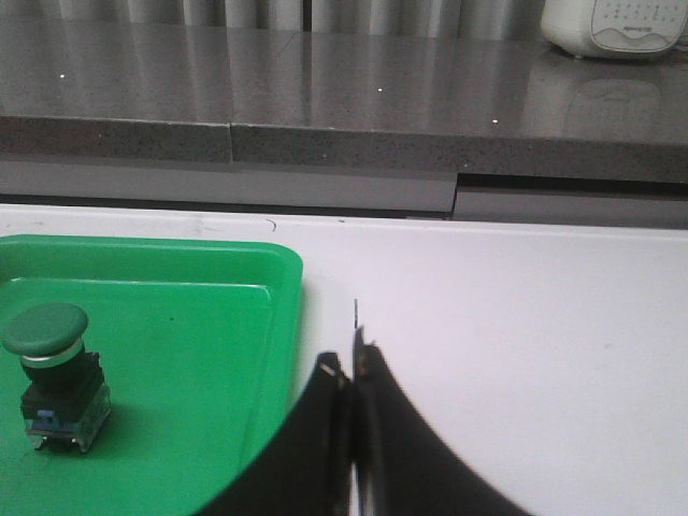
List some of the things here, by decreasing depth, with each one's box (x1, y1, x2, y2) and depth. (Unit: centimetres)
- white plastic device: [541, 0, 688, 58]; 82.8 cm
- green tray: [0, 235, 302, 515]; 36.8 cm

